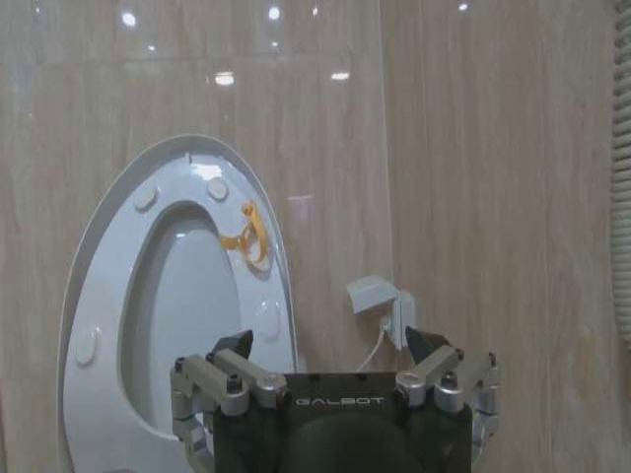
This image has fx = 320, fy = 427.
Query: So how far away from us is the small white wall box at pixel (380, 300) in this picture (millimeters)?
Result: approx. 764 millimeters
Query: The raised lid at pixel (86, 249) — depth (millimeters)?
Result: approx. 546 millimeters
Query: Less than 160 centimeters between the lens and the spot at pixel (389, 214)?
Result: yes
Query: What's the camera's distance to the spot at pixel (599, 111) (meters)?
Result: approx. 0.303 meters
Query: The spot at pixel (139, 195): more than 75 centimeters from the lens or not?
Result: no
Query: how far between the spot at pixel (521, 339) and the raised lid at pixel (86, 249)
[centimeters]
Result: approx. 68.0 centimeters
